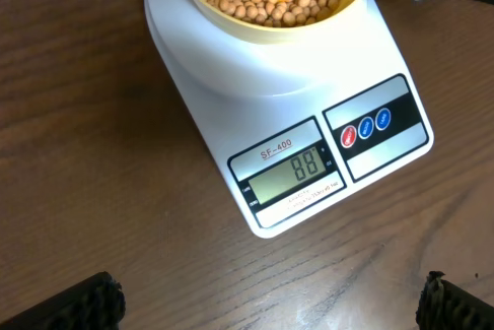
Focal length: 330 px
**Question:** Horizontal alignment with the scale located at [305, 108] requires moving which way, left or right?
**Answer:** right

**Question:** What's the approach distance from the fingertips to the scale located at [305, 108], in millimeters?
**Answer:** about 152 millimeters

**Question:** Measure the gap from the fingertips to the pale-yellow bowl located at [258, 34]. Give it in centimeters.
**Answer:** about 13.4 centimeters

